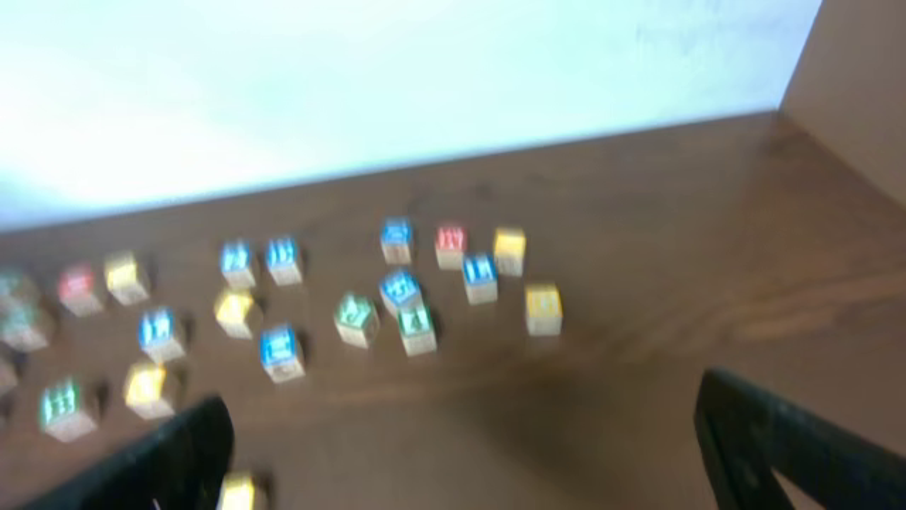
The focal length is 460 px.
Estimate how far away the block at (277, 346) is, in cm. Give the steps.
True size ≈ 5.0 cm
Opposite edges: (272, 329), (288, 380)
Apparent size = sqrt((288 - 272)^2 + (380 - 329)^2) = 53 px
Distance from the camera = focal length * true size / apparent size = 460 * 5.0 / 53 = 43.4 cm
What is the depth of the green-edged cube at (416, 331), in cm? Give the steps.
True size ≈ 4.4 cm
Opposite edges: (411, 308), (422, 353)
Apparent size = sqrt((422 - 411)^2 + (353 - 308)^2) = 46 px
Distance from the camera = focal length * true size / apparent size = 460 * 4.4 / 46 = 44.0 cm
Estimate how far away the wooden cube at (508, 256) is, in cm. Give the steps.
True size ≈ 4.8 cm
Opposite edges: (507, 275), (511, 230)
Apparent size = sqrt((511 - 507)^2 + (275 - 230)^2) = 45 px
Distance from the camera = focal length * true size / apparent size = 460 * 4.8 / 45 = 49.1 cm
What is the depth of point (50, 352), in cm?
47.1
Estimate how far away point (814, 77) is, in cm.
61.2
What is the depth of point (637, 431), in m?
0.366
